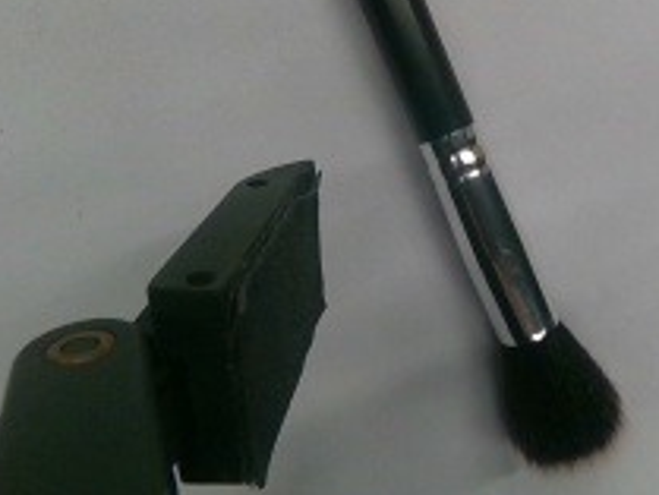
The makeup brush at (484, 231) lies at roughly 5.3 in from the camera.
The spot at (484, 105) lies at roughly 5.6 in from the camera.
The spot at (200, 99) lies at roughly 5.3 in from the camera.
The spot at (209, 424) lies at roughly 3.0 in from the camera.
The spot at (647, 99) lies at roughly 5.7 in from the camera.
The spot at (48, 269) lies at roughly 5.4 in from the camera.
